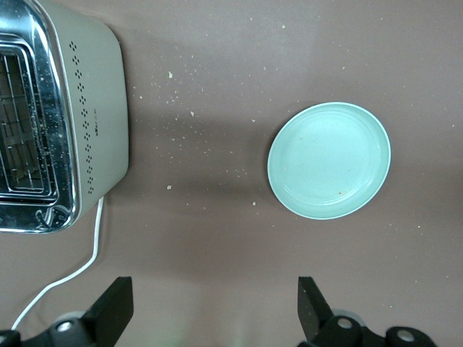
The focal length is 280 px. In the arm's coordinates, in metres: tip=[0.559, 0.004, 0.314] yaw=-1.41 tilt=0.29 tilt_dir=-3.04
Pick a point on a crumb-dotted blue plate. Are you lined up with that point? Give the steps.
Crumb-dotted blue plate: pixel (330, 153)
Where the gripper would land: (229, 142)
Offset right in the picture: about 0.168 m
Offset up in the picture: about -0.022 m
Picture right, in the arm's axes = (cos(yaw), sin(yaw)) = (cos(-1.41), sin(-1.41)) = (0.160, -0.987)
Picture up, in the arm's axes = (-sin(yaw), cos(yaw)) = (0.987, 0.160)
Move = offset right * picture right + offset up * picture up = 0.168 * (0.160, -0.987) + (-0.022) * (0.987, 0.160) = (0.005, -0.169) m
Goal = tip + move = (0.559, 0.004) + (0.005, -0.169) = (0.564, -0.165) m
Distance to move = sqrt(0.005^2 + (-0.169)^2) = 0.169 m
Lined up (within 0.02 m)? 0.169 >= 0.02, so no
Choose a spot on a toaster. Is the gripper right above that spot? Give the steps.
Toaster: pixel (65, 129)
Where the gripper would land: (229, 142)
Offset right in the picture: about -0.156 m
Offset up in the picture: about 0.064 m
Picture right, in the arm's axes = (cos(yaw), sin(yaw)) = (cos(-1.41), sin(-1.41)) = (0.160, -0.987)
Picture up, in the arm's axes = (-sin(yaw), cos(yaw)) = (0.987, 0.160)
Move = offset right * picture right + offset up * picture up = -0.156 * (0.160, -0.987) + 0.064 * (0.987, 0.160) = (0.038, 0.164) m
Goal = tip + move = (0.559, 0.004) + (0.038, 0.164) = (0.597, 0.168) m
Distance to move = sqrt(0.038^2 + 0.164^2) = 0.168 m
Lined up (within 0.02 m)? 0.168 >= 0.02, so no
